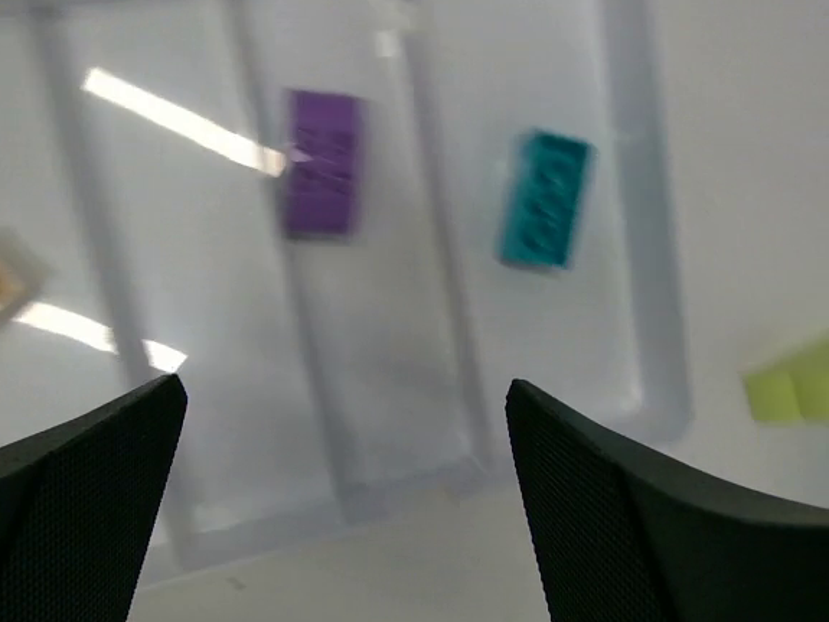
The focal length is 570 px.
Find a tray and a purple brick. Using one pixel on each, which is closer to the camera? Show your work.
Tray: pixel (649, 259), depth ≈ 30.6 cm
Purple brick: pixel (325, 165), depth ≈ 23.9 cm
Comparison: 23.9 < 30.6
Closer to the camera: purple brick
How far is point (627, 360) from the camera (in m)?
0.324
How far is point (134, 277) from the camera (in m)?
0.270
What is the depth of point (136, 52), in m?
0.255
